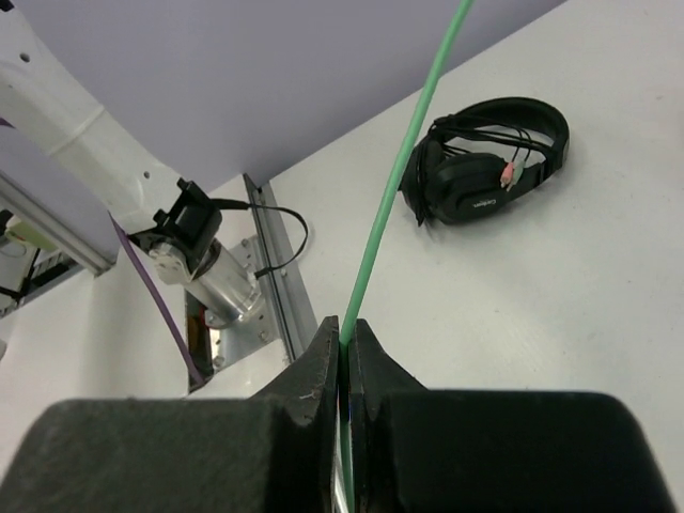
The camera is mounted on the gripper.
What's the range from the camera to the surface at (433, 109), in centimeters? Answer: 64 centimeters
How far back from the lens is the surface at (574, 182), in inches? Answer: 17 inches
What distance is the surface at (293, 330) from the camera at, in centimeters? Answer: 47 centimeters
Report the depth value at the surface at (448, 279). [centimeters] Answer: 42 centimeters
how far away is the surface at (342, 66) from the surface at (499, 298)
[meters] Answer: 0.48 meters
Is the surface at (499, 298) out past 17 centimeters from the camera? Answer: yes
